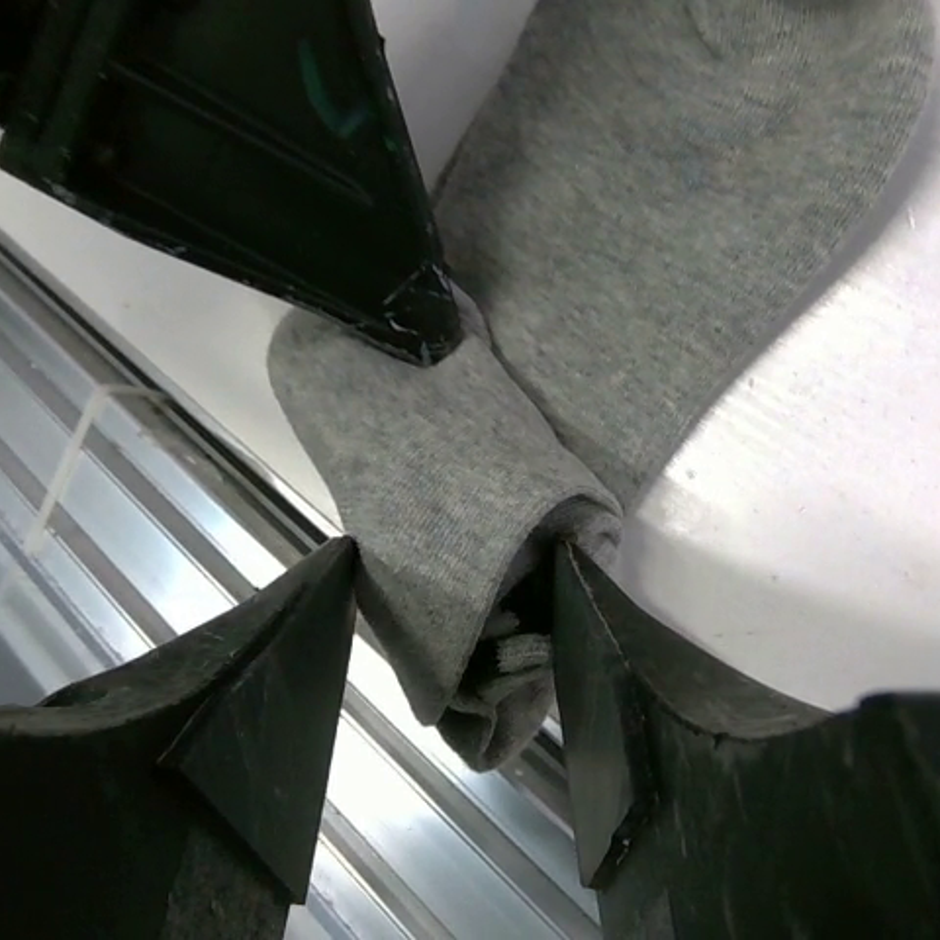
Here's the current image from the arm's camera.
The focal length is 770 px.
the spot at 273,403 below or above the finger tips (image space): above
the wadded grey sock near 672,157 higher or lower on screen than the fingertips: higher
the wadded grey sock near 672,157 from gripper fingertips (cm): 9.3
